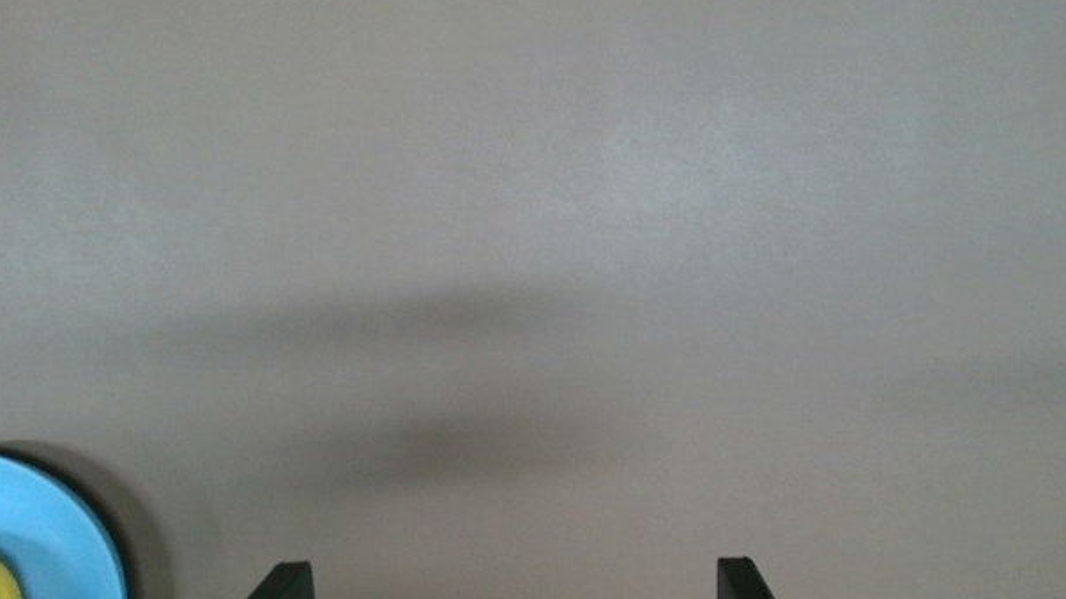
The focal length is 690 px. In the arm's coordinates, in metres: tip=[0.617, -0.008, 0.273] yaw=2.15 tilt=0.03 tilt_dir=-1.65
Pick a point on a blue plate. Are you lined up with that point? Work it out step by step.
Blue plate: at (50, 538)
Where the gripper would land: (553, 371)
Error right in the picture ~ -0.334 m
Error up in the picture ~ -0.107 m
Picture right, in the arm's axes = (cos(yaw), sin(yaw)) = (cos(2.15), sin(2.15)) = (-0.547, 0.837)
Picture up, in the arm's axes = (-sin(yaw), cos(yaw)) = (-0.837, -0.547)
Move = error right * picture right + error up * picture up = -0.334 * (-0.547, 0.837) + (-0.107) * (-0.837, -0.547) = (0.272, -0.221) m
New position = tip + move = (0.617, -0.008) + (0.272, -0.221) = (0.889, -0.229) m
Distance to move = sqrt(0.272**2 + (-0.221)**2) = 0.350 m
Lined up (within 0.02 m)? 0.350 >= 0.02, so no
